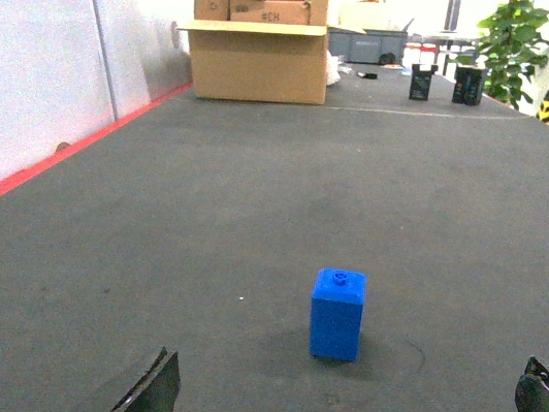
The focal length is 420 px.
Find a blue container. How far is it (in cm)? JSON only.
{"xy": [340, 291], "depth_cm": 35.9}
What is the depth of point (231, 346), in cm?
39.6
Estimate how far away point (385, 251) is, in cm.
56.8
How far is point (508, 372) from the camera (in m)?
0.383
